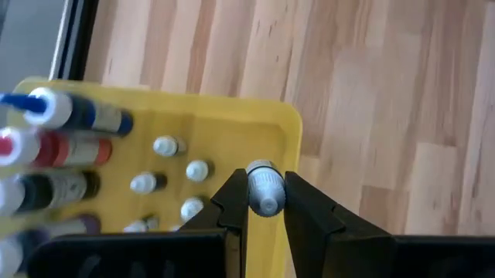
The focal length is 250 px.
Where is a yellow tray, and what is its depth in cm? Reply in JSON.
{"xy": [236, 130], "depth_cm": 26.0}
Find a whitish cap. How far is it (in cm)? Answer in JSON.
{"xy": [143, 182], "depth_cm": 22.9}
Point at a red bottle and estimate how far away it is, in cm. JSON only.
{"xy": [33, 147], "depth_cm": 18.8}
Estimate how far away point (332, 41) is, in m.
0.255
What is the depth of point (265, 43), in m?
0.263
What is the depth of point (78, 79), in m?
0.281
